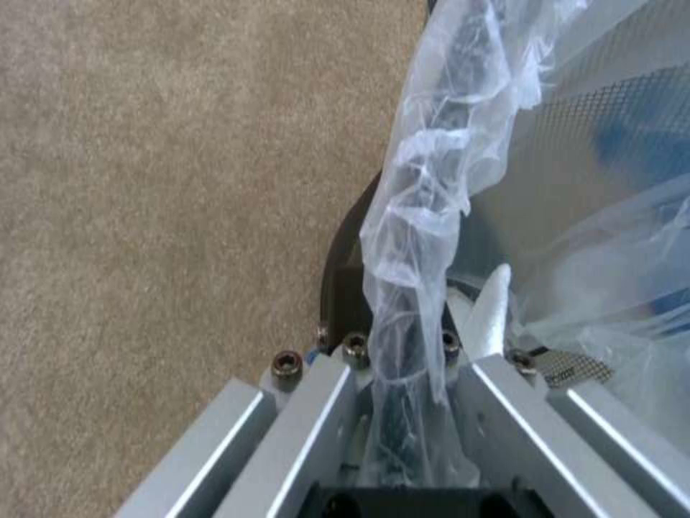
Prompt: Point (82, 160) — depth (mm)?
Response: 369 millimeters.

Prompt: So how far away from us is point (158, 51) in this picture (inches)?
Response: Looks like 16.1 inches.

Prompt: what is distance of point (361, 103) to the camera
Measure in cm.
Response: I'd estimate 44.9 centimeters.

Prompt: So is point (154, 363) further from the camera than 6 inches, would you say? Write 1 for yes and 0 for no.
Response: 1

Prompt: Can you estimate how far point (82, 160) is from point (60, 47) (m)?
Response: Around 0.109 meters, point to point.

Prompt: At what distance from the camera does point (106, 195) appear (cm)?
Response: 36.7 centimeters from the camera.

